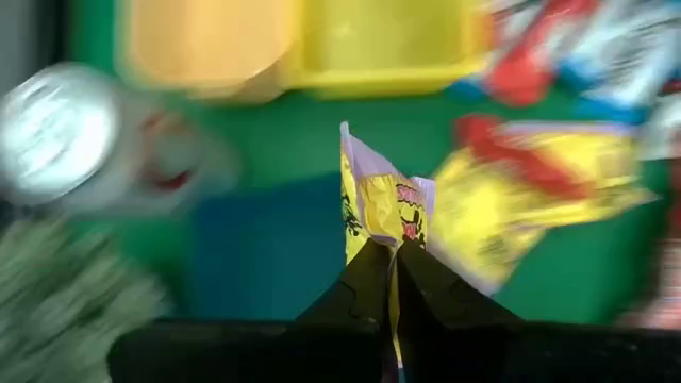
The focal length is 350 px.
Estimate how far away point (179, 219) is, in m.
0.262
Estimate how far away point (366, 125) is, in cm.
25.2
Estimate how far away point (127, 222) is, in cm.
26.6
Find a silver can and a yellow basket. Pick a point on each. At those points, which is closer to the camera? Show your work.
Silver can: pixel (102, 153), depth ≈ 14.1 cm
Yellow basket: pixel (377, 47), depth ≈ 25.6 cm
Depths: 14.1 < 25.6
Answer: silver can
